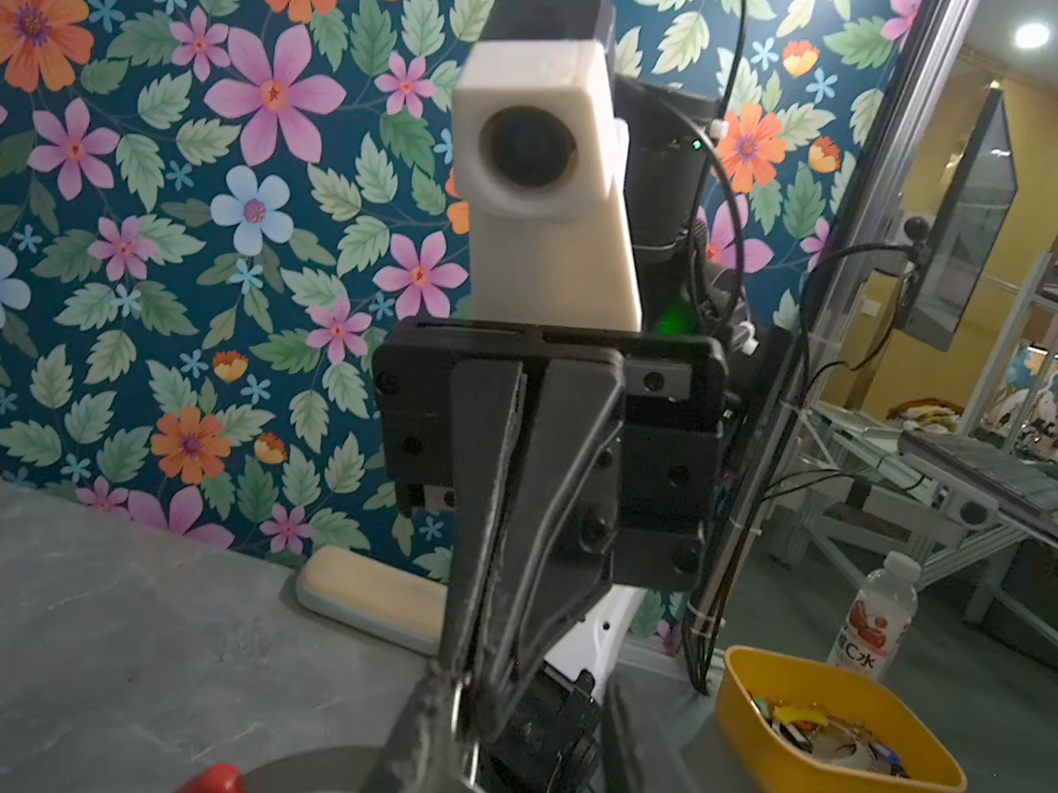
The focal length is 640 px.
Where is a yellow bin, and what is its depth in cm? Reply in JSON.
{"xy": [821, 789], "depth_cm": 61.0}
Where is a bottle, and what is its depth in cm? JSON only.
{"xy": [885, 602], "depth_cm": 81.6}
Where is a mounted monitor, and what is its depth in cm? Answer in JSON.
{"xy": [975, 206], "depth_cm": 62.4}
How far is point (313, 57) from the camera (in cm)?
67.1
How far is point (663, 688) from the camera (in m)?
0.732
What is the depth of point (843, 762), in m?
0.693
